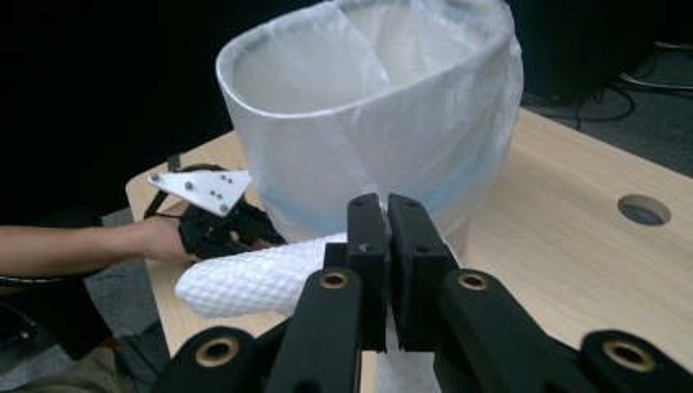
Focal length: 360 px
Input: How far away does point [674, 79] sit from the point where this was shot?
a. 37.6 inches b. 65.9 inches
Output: b. 65.9 inches
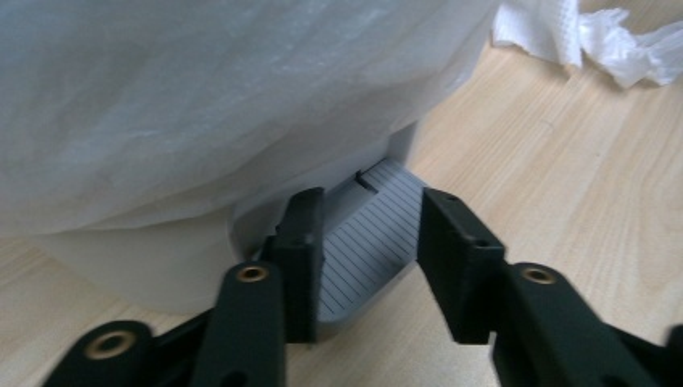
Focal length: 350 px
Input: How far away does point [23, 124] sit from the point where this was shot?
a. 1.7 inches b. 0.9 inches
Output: a. 1.7 inches
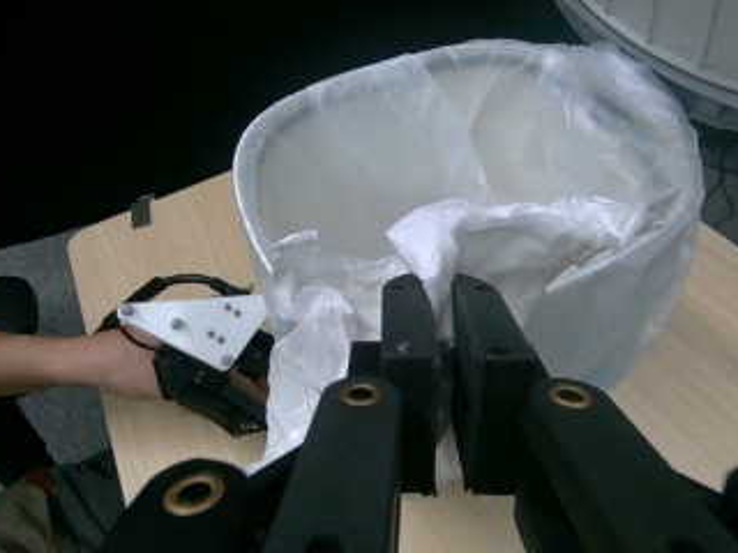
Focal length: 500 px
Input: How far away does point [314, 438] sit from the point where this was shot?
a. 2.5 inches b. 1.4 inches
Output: a. 2.5 inches
